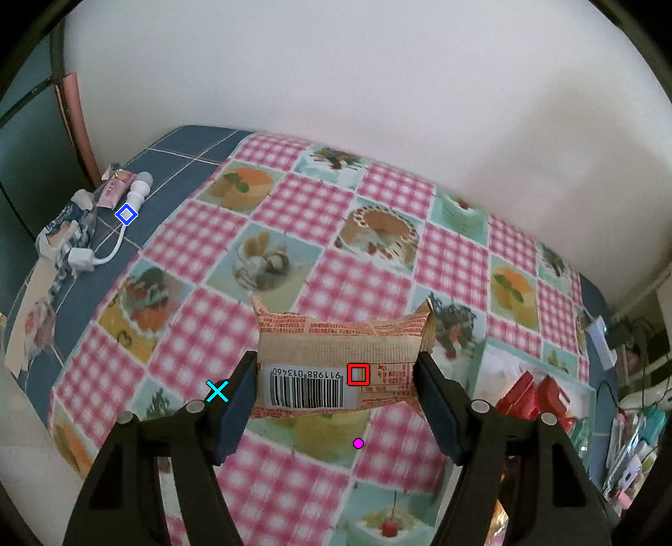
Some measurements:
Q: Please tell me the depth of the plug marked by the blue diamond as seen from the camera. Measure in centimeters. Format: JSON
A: {"value_cm": 30.8}
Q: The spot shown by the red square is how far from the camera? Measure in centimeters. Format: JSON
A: {"value_cm": 9.9}
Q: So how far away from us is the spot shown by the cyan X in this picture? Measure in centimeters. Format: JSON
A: {"value_cm": 7.8}
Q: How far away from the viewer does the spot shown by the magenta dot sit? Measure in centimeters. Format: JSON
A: {"value_cm": 22.1}
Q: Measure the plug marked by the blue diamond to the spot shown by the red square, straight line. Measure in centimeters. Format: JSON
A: {"value_cm": 43.7}
